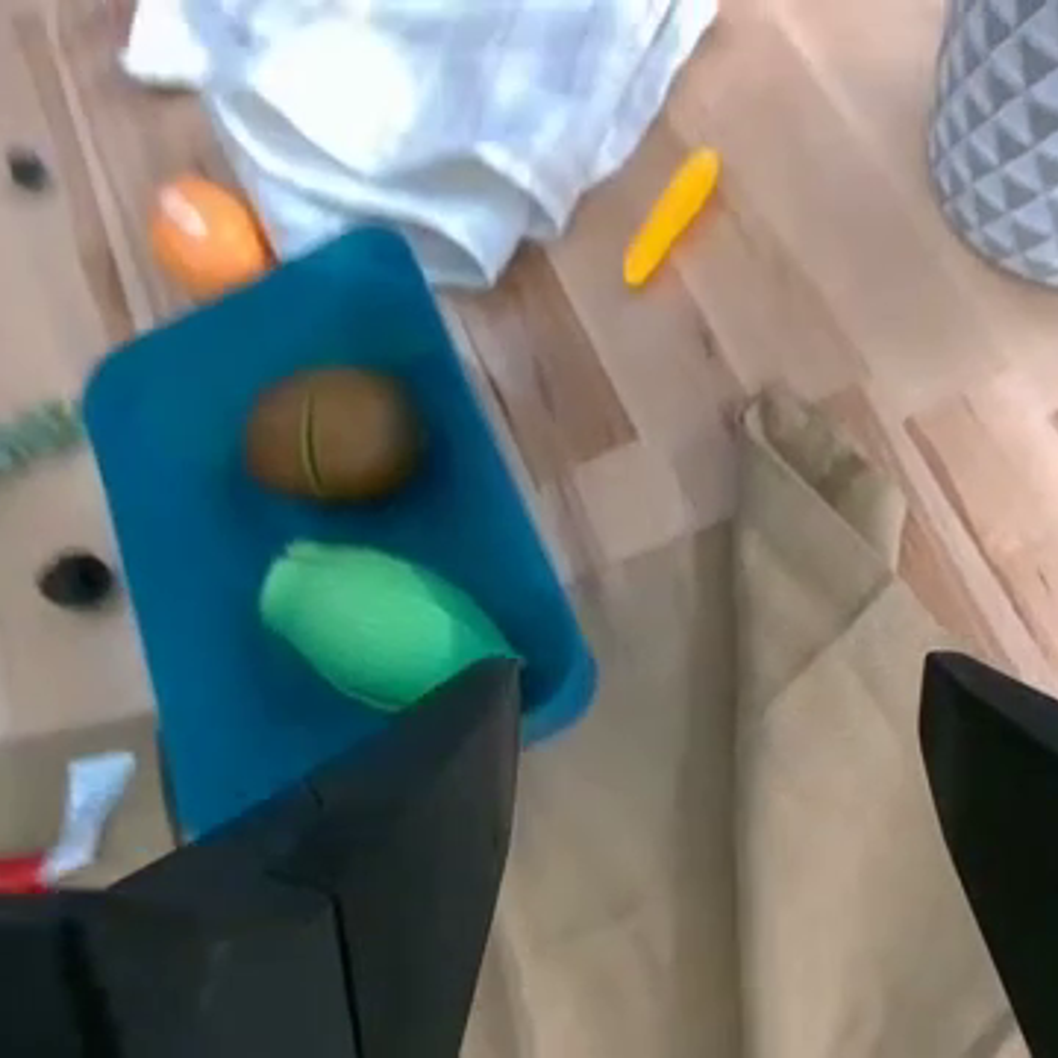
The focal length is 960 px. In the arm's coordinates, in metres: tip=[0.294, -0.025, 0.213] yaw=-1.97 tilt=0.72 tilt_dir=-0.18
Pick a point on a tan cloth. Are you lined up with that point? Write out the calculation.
Tan cloth: pixel (736, 921)
Where the gripper would land, going straight down: (794, 803)
Offset right in the picture ~ -0.021 m
Offset up in the picture ~ -0.035 m
Picture right, in the arm's axes = (cos(yaw), sin(yaw)) = (cos(-1.97), sin(-1.97)) = (-0.389, -0.921)
Picture up, in the arm's axes = (-sin(yaw), cos(yaw)) = (0.921, -0.389)
Move = offset right * picture right + offset up * picture up = -0.021 * (-0.389, -0.921) + (-0.035) * (0.921, -0.389) = (-0.024, 0.033) m
Target = tip + move = (0.294, -0.025) + (-0.024, 0.033) = (0.270, 0.008) m
Length of the move = sqrt((-0.024)**2 + 0.033**2) = 0.041 m
Lined up (within 0.02 m)? 0.041 >= 0.02, so no
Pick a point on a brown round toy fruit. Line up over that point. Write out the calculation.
Brown round toy fruit: pixel (333, 430)
Where the gripper would land, going straight down: (794, 803)
Offset right in the picture ~ -0.150 m
Offset up in the picture ~ 0.123 m
Picture right, in the arm's axes = (cos(yaw), sin(yaw)) = (cos(-1.97), sin(-1.97)) = (-0.389, -0.921)
Picture up, in the arm's axes = (-sin(yaw), cos(yaw)) = (0.921, -0.389)
Move = offset right * picture right + offset up * picture up = -0.150 * (-0.389, -0.921) + 0.123 * (0.921, -0.389) = (0.172, 0.090) m
Target = tip + move = (0.294, -0.025) + (0.172, 0.090) = (0.466, 0.065) m
Length of the move = sqrt(0.172**2 + 0.090**2) = 0.194 m
Lined up already (within 0.02 m)? 0.194 >= 0.02, so no
